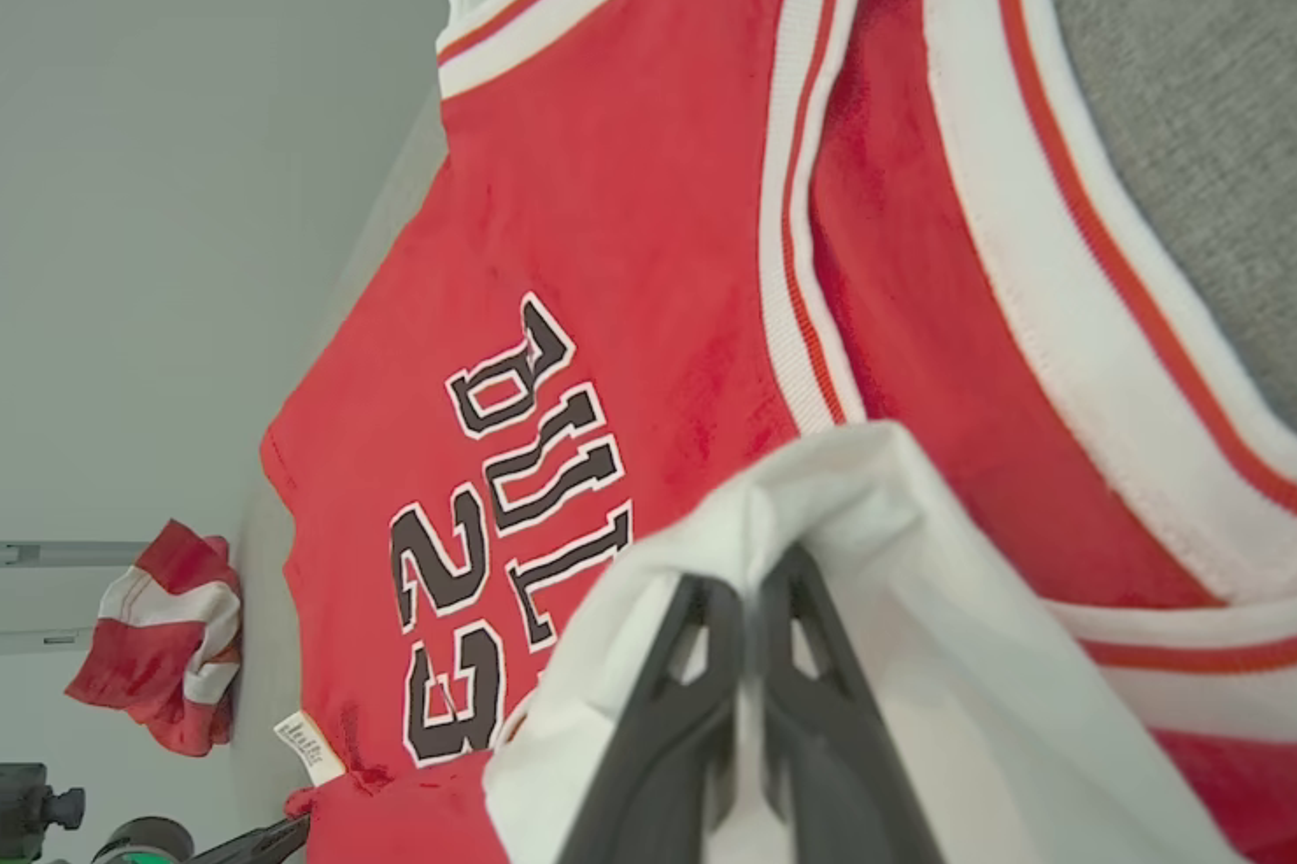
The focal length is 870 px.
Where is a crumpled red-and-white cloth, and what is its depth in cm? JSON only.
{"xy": [165, 645], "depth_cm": 53.9}
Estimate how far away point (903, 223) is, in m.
0.148
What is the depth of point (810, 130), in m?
0.156
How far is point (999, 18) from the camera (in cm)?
13.2
